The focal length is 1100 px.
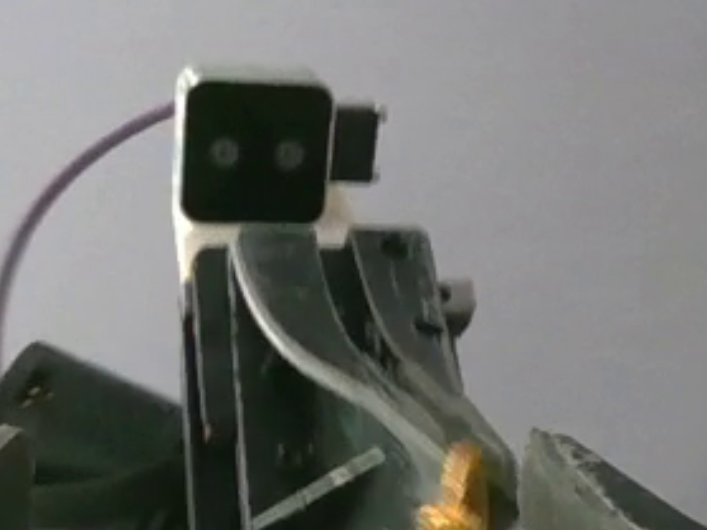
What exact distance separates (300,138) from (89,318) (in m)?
0.525

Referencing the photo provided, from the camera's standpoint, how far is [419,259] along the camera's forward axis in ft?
0.927

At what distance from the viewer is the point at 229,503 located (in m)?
0.267

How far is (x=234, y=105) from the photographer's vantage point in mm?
302

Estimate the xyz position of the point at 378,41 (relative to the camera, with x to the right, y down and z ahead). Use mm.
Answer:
(17, -153, 771)

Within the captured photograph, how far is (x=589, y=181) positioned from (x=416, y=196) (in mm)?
122

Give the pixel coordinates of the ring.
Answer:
(459, 513)

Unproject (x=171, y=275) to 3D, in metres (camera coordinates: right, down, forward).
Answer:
(-0.133, 0.008, 0.793)

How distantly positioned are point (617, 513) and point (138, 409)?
10.09 inches

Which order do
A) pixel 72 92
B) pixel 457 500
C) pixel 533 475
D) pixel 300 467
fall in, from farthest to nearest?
pixel 72 92 → pixel 300 467 → pixel 457 500 → pixel 533 475

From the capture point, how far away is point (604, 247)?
0.794 meters

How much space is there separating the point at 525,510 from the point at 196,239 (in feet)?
0.603

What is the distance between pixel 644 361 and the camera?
2.642 feet

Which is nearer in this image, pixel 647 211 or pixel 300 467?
pixel 300 467

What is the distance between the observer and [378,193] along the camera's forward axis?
30.84 inches

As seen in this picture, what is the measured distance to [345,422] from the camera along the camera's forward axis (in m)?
0.236

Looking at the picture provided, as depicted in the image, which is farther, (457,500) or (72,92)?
(72,92)

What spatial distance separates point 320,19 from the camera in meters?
0.767
